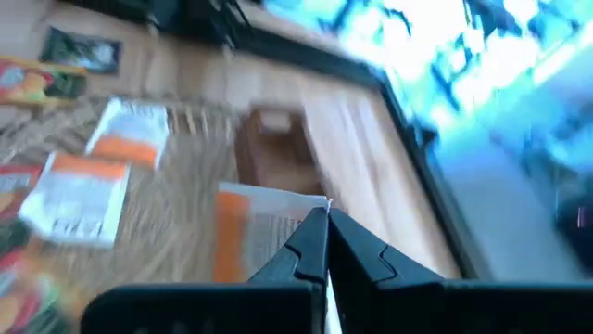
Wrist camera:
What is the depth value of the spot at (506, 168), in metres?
2.675 metres
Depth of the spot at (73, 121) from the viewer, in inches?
11.8 inches
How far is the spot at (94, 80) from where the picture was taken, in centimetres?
33.9 centimetres
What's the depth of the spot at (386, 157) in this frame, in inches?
19.3 inches
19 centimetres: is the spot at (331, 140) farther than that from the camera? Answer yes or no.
yes
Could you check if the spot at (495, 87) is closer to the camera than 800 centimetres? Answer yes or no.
yes
